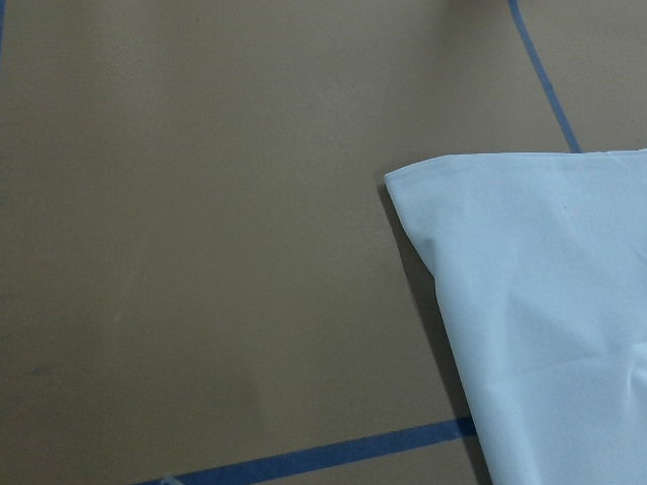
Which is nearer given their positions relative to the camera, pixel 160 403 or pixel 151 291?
pixel 160 403

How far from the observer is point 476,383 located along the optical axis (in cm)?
26.2

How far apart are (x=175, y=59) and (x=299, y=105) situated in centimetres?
8.4

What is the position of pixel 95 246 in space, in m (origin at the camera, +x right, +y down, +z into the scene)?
(-0.117, 0.002, 0.243)

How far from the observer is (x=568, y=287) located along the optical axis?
307 mm

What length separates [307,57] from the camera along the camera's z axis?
1.099 ft

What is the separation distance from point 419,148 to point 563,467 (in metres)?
0.210

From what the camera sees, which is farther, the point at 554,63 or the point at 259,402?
the point at 554,63

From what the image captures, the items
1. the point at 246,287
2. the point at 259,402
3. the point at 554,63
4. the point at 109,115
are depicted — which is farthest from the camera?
the point at 554,63

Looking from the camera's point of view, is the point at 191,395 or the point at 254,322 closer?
the point at 191,395

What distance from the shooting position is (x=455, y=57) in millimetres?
375

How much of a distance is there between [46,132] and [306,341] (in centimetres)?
18.4

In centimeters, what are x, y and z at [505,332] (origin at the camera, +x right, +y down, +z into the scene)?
(10.7, 5.4, 28.0)

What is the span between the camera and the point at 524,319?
28.7 cm

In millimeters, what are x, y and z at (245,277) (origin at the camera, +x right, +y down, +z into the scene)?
(-42, 19, 256)

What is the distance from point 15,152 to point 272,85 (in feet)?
0.510

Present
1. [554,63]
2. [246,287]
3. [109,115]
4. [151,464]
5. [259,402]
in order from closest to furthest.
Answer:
[151,464]
[259,402]
[246,287]
[109,115]
[554,63]

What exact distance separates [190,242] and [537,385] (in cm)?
21.2

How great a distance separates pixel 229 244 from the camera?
0.262m

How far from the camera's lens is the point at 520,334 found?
0.282 metres

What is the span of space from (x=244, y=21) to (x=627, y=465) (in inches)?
14.52

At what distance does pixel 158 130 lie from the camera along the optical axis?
280 millimetres

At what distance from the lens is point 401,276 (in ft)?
0.925
